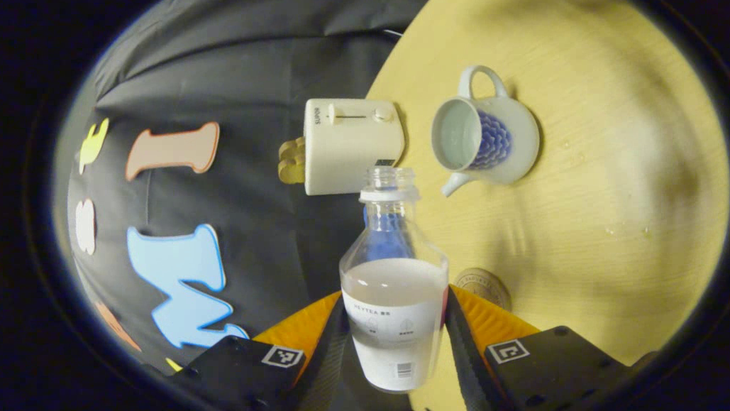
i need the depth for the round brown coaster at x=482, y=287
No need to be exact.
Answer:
Estimated at 20 centimeters.
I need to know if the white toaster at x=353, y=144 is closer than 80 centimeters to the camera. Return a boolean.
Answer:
True
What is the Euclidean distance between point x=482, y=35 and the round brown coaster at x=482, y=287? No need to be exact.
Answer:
Straight line: 33 centimeters.
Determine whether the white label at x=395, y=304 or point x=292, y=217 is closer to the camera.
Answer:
The nearer one is the white label at x=395, y=304.
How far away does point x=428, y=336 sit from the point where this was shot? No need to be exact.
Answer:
I'd estimate 10 centimeters.
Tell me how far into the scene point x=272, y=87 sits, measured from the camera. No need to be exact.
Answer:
Point x=272, y=87 sits about 50 centimeters away.
